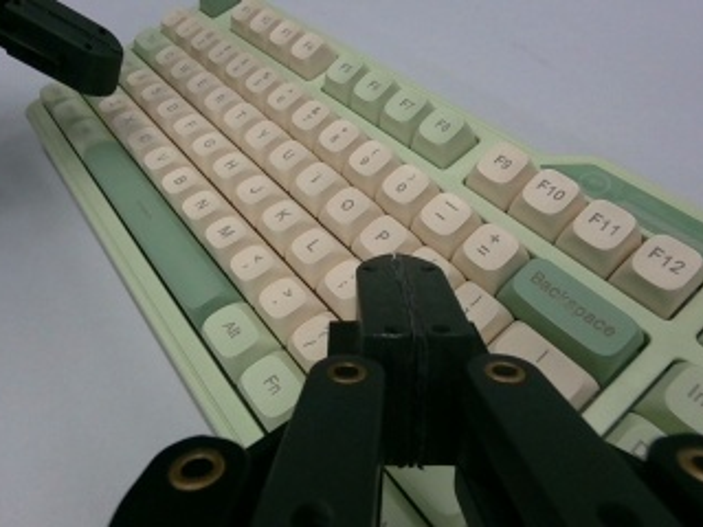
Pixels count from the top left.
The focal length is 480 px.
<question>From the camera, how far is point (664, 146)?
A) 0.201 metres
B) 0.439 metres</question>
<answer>A</answer>
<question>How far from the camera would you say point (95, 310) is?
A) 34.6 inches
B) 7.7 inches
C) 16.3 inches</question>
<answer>B</answer>
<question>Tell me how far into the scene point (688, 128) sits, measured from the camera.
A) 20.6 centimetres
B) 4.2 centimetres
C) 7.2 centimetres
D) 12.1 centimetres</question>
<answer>A</answer>
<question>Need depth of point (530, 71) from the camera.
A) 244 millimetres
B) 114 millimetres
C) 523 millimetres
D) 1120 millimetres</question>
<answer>A</answer>
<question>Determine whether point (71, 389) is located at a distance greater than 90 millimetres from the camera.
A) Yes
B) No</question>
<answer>A</answer>
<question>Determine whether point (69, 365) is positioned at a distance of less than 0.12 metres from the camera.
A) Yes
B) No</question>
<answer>B</answer>
